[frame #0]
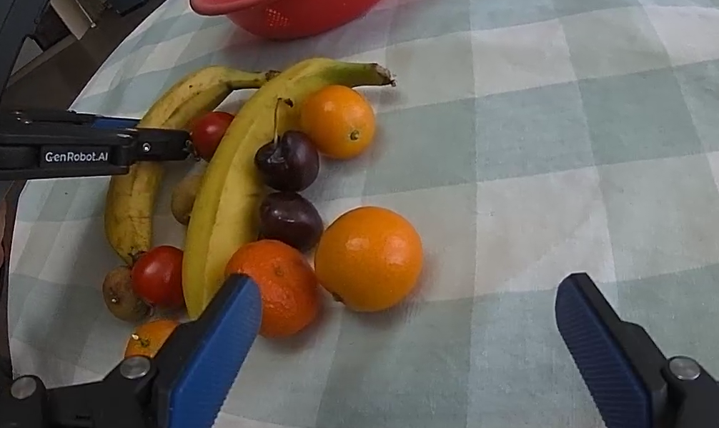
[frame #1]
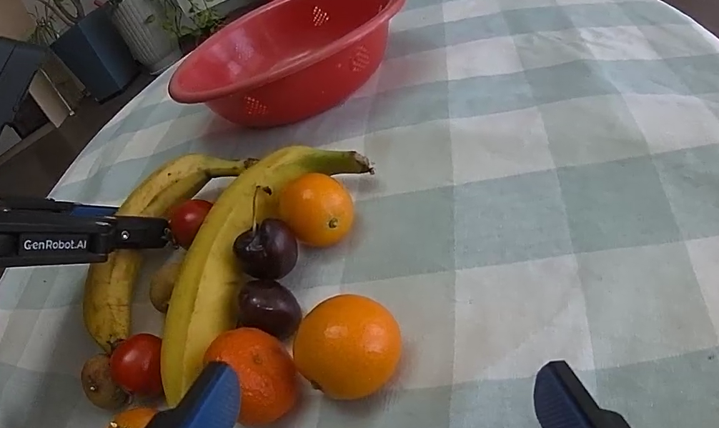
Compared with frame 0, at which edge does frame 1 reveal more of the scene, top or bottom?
Top

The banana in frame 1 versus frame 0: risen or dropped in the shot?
Dropped

